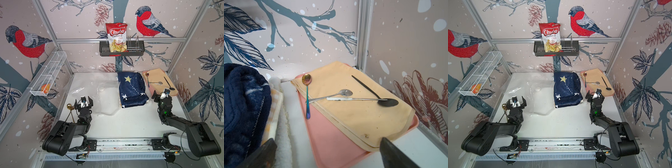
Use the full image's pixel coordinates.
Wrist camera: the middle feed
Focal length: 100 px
Operator: From the wrist camera, does the yellow cloth at column 353, row 117 show up left or right of the gripper?
Robot: right
Operator: Compute the x-y correction (gripper frame, no approach) needed to point the gripper at the pink tray at column 329, row 144.
Robot: right: 7 mm; down: 133 mm
Operator: Does the TCP fall short of the yellow cloth at column 353, row 117 after 100 mm along its heading?
Robot: yes
Operator: How far ahead, along the approach direction, is the pink tray at column 329, row 144 from the gripper fingers?
Robot: approx. 91 mm
